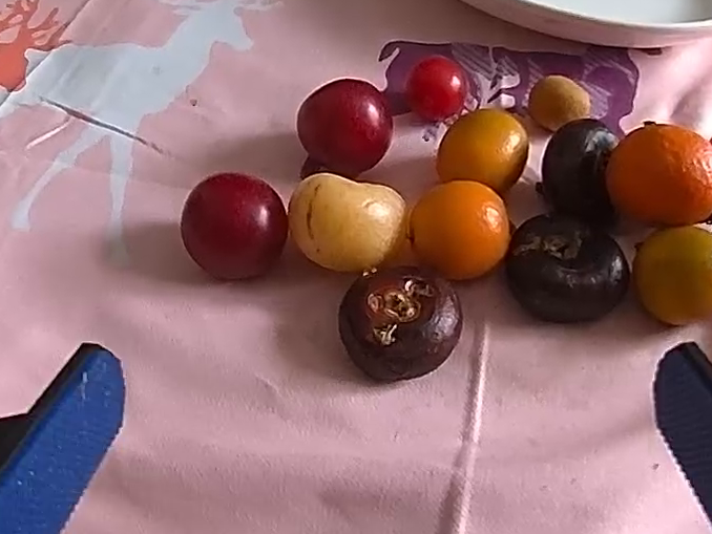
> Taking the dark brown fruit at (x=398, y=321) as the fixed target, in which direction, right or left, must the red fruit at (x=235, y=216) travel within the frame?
Right.
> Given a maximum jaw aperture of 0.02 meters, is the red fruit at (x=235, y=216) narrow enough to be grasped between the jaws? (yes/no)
No.
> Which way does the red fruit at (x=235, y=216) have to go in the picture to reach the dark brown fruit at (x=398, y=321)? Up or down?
Down.
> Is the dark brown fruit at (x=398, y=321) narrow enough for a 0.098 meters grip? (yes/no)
Yes.
